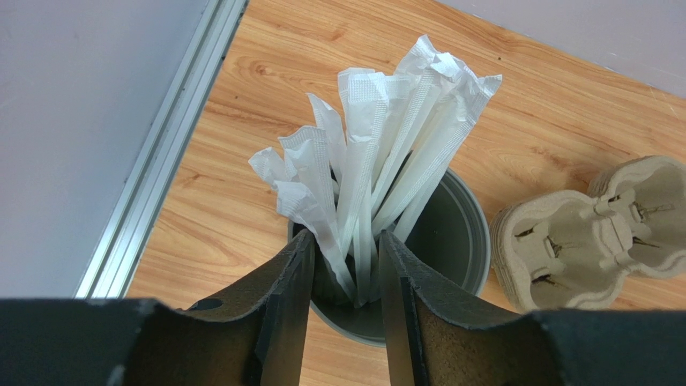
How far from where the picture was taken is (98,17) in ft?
0.81

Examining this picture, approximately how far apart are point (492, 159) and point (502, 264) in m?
0.13

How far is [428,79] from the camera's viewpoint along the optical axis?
0.12 metres

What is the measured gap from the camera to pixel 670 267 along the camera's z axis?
30.6 cm

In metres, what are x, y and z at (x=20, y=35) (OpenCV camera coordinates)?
(-0.189, -0.092, 0.199)

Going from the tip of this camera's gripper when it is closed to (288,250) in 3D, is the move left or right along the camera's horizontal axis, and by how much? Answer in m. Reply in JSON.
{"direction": "left", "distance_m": 0.019}

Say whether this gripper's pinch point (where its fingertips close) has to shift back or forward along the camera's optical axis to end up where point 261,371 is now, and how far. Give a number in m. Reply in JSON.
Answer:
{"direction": "back", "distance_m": 0.092}

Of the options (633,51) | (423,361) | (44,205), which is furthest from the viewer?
(633,51)

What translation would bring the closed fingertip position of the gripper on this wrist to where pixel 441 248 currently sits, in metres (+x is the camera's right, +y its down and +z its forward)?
(0.061, 0.015, 0.074)

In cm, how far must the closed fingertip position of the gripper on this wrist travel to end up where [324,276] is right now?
3.3

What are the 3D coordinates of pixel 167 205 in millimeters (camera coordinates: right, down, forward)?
(-164, 8, 314)

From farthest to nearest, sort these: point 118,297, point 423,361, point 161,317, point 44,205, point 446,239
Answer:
point 118,297, point 44,205, point 446,239, point 423,361, point 161,317

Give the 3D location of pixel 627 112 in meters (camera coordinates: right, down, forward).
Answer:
(0.328, -0.099, 0.404)

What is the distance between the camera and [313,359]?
1.015 ft

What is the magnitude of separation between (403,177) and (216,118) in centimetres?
24.5

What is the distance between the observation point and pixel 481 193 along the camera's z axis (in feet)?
1.18

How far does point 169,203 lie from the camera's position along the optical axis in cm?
31.4

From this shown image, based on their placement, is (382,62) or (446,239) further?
(382,62)

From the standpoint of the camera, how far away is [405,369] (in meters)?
0.07

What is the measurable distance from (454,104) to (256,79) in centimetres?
26.8

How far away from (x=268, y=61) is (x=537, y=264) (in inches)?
13.06

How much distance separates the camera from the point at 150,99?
0.35 meters

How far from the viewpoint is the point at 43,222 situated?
0.847 ft

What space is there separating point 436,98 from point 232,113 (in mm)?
258

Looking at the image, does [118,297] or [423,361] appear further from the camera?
[118,297]

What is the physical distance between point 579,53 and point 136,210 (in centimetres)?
51.3

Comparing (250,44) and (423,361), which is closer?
(423,361)
